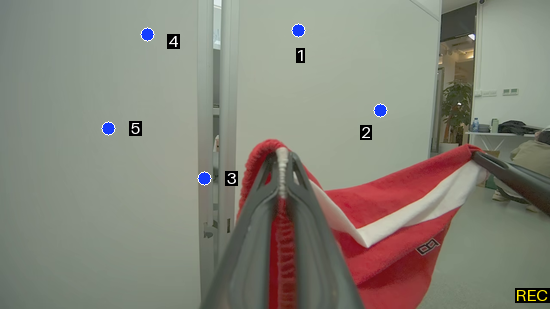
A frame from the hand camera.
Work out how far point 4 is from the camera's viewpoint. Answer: Roughly 39 cm
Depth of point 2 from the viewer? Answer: Roughly 74 cm
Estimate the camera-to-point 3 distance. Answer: Roughly 46 cm
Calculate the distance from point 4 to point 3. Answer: Roughly 31 cm
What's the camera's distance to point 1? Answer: Roughly 56 cm
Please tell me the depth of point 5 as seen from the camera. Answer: Roughly 37 cm
